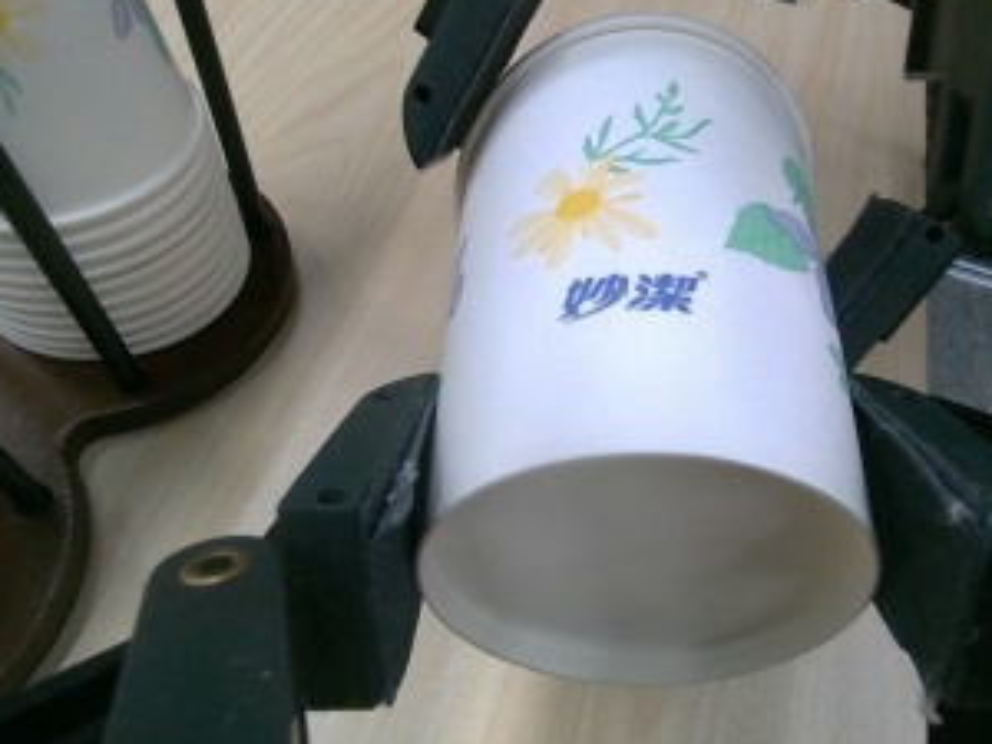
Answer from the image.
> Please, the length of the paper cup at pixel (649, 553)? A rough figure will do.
approximately 9 cm
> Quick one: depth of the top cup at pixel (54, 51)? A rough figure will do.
approximately 14 cm
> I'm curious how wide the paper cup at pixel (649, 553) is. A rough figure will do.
approximately 4 cm
